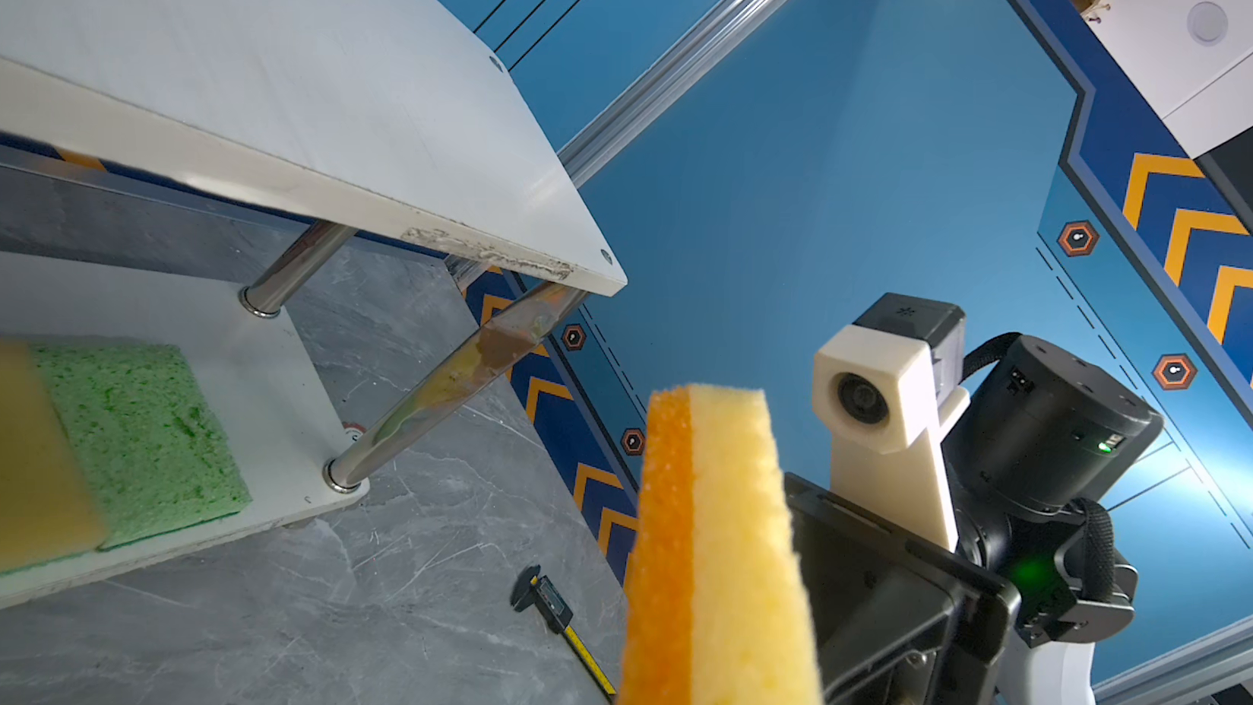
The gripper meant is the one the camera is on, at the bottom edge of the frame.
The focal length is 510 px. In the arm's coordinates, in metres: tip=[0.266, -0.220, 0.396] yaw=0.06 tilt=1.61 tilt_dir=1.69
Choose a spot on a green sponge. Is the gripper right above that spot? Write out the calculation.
Green sponge: pixel (140, 425)
Where the gripper would land: below the image
Error right in the image ≈ -0.149 m
Error up in the image ≈ 0.207 m
Image right, in the arm's axes = (cos(yaw), sin(yaw)) = (cos(0.06), sin(0.06)) = (0.998, 0.060)
Image up, in the arm's axes = (-sin(yaw), cos(yaw)) = (-0.060, 0.998)
Move = error right × image right + error up × image up = -0.149 × (0.998, 0.060) + 0.207 × (-0.060, 0.998) = (-0.161, 0.198) m
Goal = tip + move = (0.266, -0.220) + (-0.161, 0.198) = (0.105, -0.022) m
Length of the move = √((-0.161)² + 0.198²) = 0.255 m
Lined up (within 0.02 m)? 0.255 ≥ 0.02, so no
